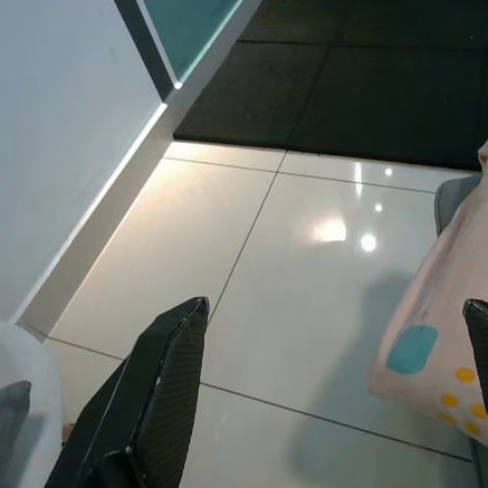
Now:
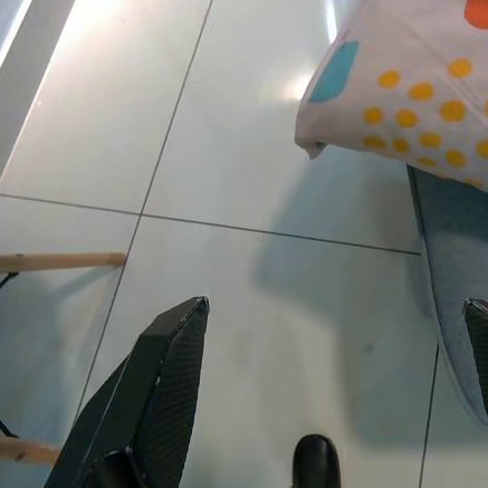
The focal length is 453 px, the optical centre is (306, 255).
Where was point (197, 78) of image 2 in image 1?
[252, 253]
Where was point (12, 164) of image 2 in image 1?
[70, 310]
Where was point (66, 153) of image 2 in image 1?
[122, 307]
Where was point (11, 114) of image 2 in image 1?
[80, 265]
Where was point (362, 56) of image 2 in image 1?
[440, 345]
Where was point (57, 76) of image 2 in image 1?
[126, 233]
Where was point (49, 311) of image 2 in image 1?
hidden
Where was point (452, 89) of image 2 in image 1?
out of view
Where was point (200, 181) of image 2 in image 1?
[245, 352]
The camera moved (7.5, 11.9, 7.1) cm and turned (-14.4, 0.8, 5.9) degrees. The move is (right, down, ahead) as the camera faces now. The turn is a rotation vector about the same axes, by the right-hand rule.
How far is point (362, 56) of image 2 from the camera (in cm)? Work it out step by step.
Match in image 1: (440, 345)
Lens distortion: small
With the camera's turn undone = (440, 345) rotated by (14.4, -0.8, -5.9) degrees = (434, 216)
Disparity in y = 216 − 56 = 160 px
Pixels from centre = 216 − 255 = -39 px
Depth = (focal length × move down − pixels from centre × move ahead) ÷ disparity = (453 × 11.9 − (-39) × 7.1) ÷ 160 = (5390.7 − (-276.9)) ÷ 160 = 5667.6 ÷ 160 = 35.4 cm
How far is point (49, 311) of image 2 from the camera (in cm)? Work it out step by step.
Match in image 1: hidden, so can't triangulate
Depth ≈ 85.5 cm
